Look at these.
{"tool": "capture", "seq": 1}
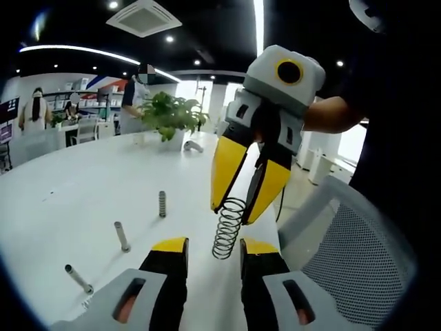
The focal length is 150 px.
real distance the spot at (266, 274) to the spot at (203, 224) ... 23.2 centimeters
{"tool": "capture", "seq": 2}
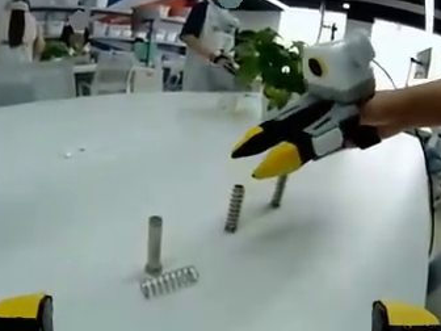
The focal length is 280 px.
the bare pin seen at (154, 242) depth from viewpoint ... 22.6 centimeters
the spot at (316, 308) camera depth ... 21.8 centimeters
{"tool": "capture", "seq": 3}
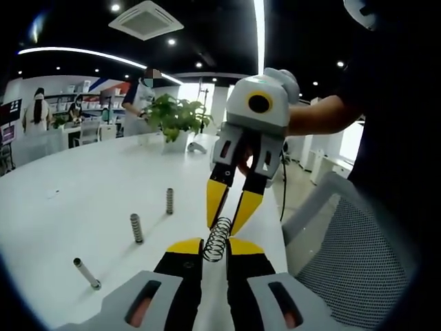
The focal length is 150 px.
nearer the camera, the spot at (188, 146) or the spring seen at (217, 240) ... the spring seen at (217, 240)
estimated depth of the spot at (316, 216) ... 24.2 centimeters
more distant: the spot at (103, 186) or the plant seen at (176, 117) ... the plant seen at (176, 117)
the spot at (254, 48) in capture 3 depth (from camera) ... 251.3 centimeters
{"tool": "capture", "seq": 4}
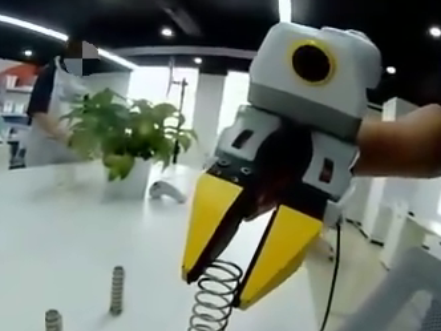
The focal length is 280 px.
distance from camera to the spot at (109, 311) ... 26.5 centimeters
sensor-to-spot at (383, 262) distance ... 338.4 centimeters
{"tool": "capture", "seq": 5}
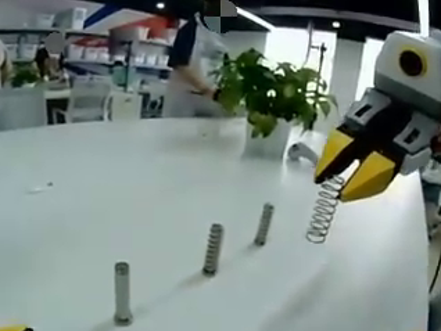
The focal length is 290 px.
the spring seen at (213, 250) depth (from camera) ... 28.7 centimeters
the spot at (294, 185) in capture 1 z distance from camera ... 293.5 centimeters
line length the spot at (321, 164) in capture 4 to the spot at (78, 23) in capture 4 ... 515.1 centimeters
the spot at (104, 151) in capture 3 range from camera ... 62.3 centimeters
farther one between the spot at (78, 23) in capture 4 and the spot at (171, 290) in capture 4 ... the spot at (78, 23) in capture 4
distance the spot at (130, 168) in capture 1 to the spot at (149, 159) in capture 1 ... 13.8 centimeters
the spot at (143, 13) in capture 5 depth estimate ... 471.6 centimeters
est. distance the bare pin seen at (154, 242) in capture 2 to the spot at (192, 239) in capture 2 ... 7.8 centimeters
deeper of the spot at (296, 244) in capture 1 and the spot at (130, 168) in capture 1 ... the spot at (130, 168) in capture 1
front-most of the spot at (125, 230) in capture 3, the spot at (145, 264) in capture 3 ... the spot at (145, 264) in capture 3
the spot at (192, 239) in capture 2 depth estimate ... 29.7 centimeters
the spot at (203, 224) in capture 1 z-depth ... 27.9 centimeters
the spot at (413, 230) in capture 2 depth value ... 37.1 centimeters
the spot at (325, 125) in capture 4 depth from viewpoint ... 17.3 centimeters
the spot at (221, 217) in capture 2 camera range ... 34.9 centimeters
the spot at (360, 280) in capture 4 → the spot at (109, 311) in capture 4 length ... 304.2 centimeters
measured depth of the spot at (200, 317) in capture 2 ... 20.0 centimeters
